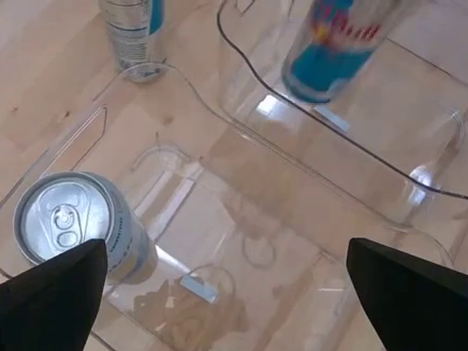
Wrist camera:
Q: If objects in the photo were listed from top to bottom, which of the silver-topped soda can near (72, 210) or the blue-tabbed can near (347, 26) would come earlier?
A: the blue-tabbed can
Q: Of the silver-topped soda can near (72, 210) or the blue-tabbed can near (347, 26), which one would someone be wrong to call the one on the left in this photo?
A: the blue-tabbed can
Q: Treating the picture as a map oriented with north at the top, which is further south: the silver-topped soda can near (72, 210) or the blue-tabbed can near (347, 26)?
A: the silver-topped soda can
